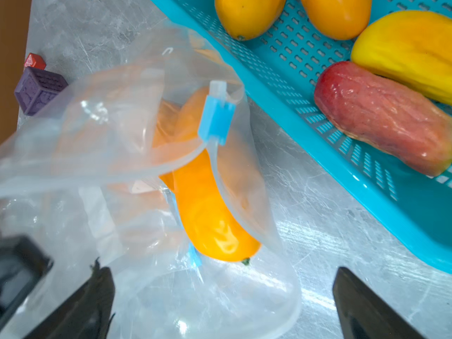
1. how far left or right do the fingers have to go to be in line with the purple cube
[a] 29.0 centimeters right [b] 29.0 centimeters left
b
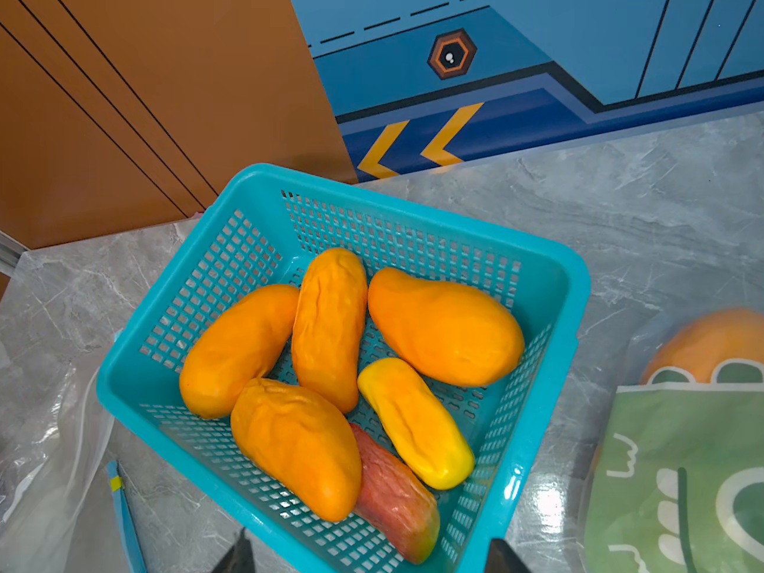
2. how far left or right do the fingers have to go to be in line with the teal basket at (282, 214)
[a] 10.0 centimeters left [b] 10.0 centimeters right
a
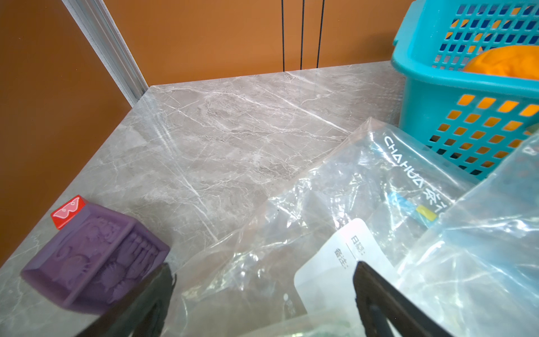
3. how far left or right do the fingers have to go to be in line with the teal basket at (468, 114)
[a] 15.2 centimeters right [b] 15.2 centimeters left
a
